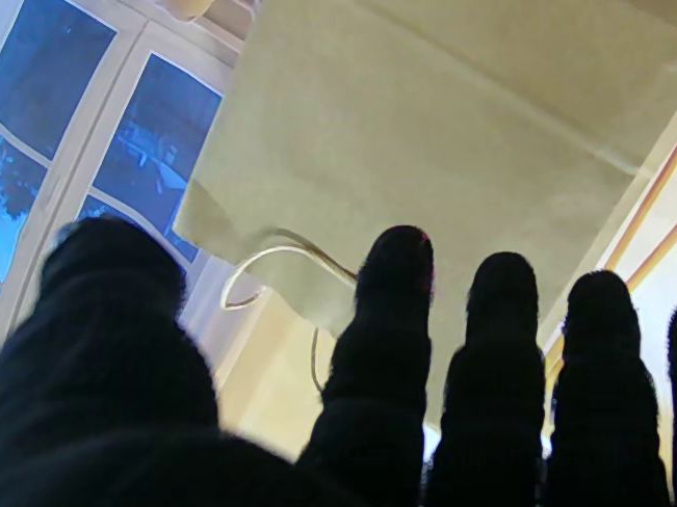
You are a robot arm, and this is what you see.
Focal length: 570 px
sensor-to-surface at (x=349, y=275) distance: 28.3 cm
depth at the surface at (x=616, y=30): 21.3 cm
measured depth of the surface at (x=459, y=64): 24.9 cm
